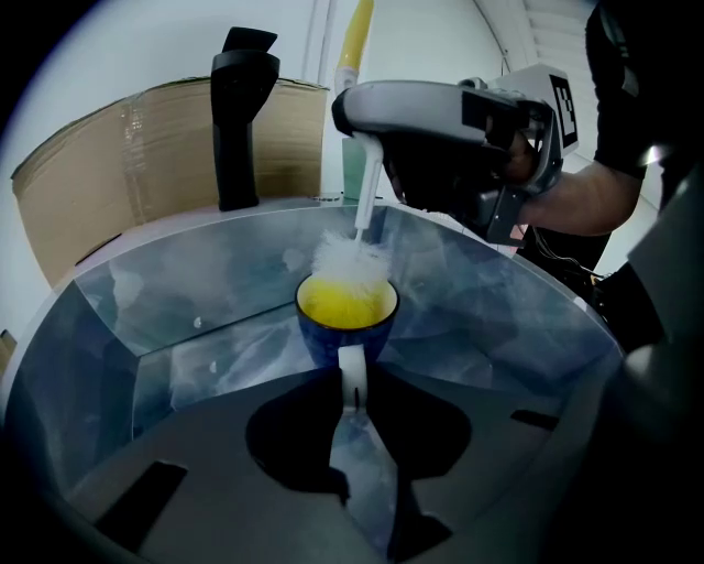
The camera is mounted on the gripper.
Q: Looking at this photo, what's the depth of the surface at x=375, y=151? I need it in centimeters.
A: 9.1 cm
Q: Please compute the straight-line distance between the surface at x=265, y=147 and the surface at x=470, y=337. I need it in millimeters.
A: 426 mm
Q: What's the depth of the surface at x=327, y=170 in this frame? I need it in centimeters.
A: 29.6 cm
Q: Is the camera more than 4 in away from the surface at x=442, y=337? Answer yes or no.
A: yes
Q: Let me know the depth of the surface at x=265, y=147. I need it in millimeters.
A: 206 mm
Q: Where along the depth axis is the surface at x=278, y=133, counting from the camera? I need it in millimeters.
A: 205 mm
